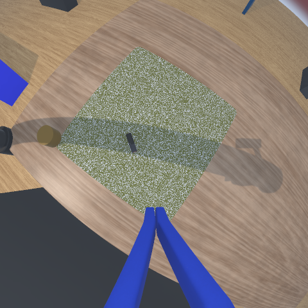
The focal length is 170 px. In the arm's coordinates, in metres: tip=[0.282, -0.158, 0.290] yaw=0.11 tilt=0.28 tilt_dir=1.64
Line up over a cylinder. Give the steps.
Cylinder: pixel (49, 136)
Going straight down, the gripper lands at: (144, 184)
Error right in the image ≈ -0.244 m
Error up in the image ≈ 0.119 m
Image right, in the arm's axes = (cos(yaw), sin(yaw)) = (cos(0.11), sin(0.11)) = (0.994, 0.110)
Image up, in the arm's axes = (-sin(yaw), cos(yaw)) = (-0.110, 0.994)
Move = error right × image right + error up × image up = -0.244 × (0.994, 0.110) + 0.119 × (-0.110, 0.994) = (-0.256, 0.091) m
New position = tip + move = (0.282, -0.158) + (-0.256, 0.091) = (0.026, -0.067) m
Length of the move = √((-0.256)² + 0.091²) = 0.272 m
Lined up to begin with (within 0.02 m)? 0.272 ≥ 0.02, so no
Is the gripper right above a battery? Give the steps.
Battery: pixel (131, 142)
Going straight down, the gripper lands at: (144, 184)
Error right in the image ≈ -0.034 m
Error up in the image ≈ 0.105 m
Image right, in the arm's axes = (cos(yaw), sin(yaw)) = (cos(0.11), sin(0.11)) = (0.994, 0.110)
Image up, in the arm's axes = (-sin(yaw), cos(yaw)) = (-0.110, 0.994)
Move = error right × image right + error up × image up = -0.034 × (0.994, 0.110) + 0.105 × (-0.110, 0.994) = (-0.045, 0.101) m
New position = tip + move = (0.282, -0.158) + (-0.045, 0.101) = (0.237, -0.057) m
Length of the move = √((-0.045)² + 0.101²) = 0.111 m
Lined up (within 0.02 m)? 0.111 ≥ 0.02, so no
